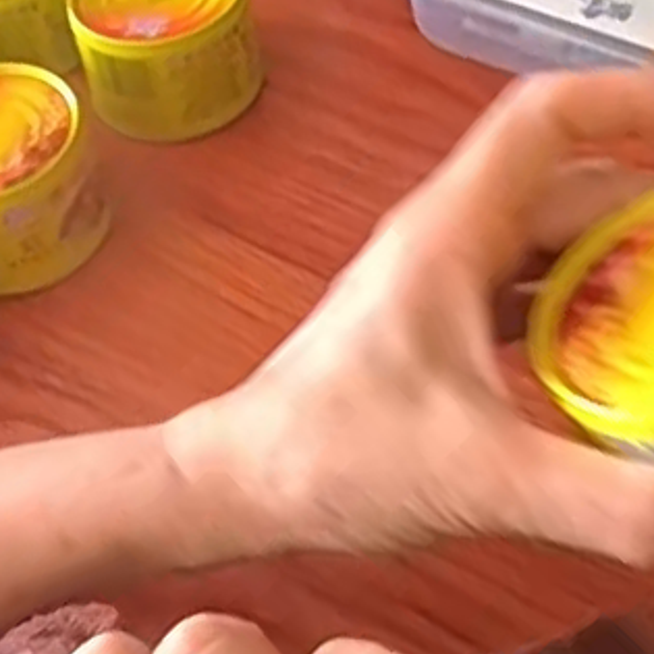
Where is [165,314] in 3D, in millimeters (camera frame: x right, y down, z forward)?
(-58, -5, 408)

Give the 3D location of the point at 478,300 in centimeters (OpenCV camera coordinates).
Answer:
(3.3, -0.6, 25.9)

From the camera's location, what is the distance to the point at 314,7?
1.717 ft

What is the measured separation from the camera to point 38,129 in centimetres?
39.8

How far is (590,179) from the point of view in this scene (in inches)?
11.19

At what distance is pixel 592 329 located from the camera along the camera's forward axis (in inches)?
10.44

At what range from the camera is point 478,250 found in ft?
0.854

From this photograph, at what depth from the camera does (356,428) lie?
254 mm

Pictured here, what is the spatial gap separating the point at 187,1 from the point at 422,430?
249 mm

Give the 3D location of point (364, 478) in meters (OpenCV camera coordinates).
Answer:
(0.007, 0.032, 0.251)

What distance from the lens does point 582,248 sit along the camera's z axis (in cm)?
28.3

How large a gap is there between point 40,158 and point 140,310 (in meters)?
0.064

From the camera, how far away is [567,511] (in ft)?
0.791

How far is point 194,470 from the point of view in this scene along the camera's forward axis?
0.262 m

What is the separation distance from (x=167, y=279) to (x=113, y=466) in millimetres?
149
